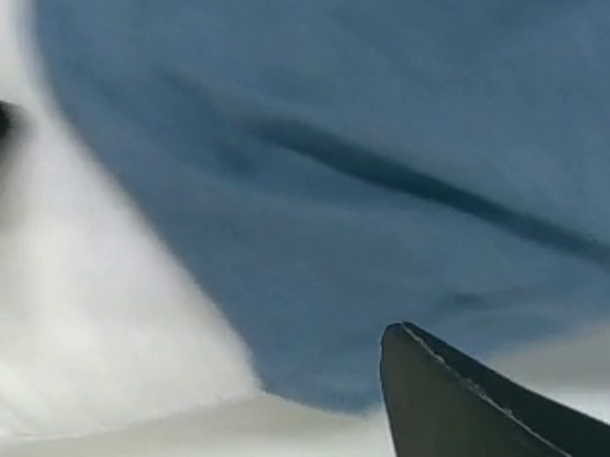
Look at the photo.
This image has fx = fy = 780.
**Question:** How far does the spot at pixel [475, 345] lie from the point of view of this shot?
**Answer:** 11.5 inches

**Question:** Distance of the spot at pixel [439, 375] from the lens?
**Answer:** 4.7 inches

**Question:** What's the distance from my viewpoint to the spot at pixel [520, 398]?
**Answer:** 4.2 inches

